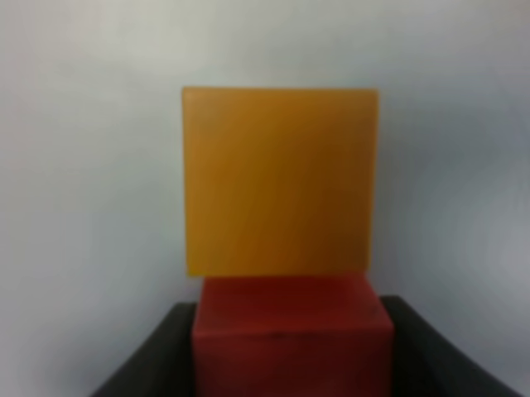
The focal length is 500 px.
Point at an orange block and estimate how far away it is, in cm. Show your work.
Location: (278, 160)
Edge pixels: (280, 89), (280, 274)
Size in the image = 274 - 89 = 185 px
Actual size: about 4.0 cm
Depth = focal length * actual size / size in the image = 500 * 4.0 / 185 = 10.8 cm
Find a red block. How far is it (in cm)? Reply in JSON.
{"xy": [278, 337], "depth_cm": 10.7}
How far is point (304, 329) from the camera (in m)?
0.108
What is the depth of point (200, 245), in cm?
10.8
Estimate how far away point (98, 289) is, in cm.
14.6
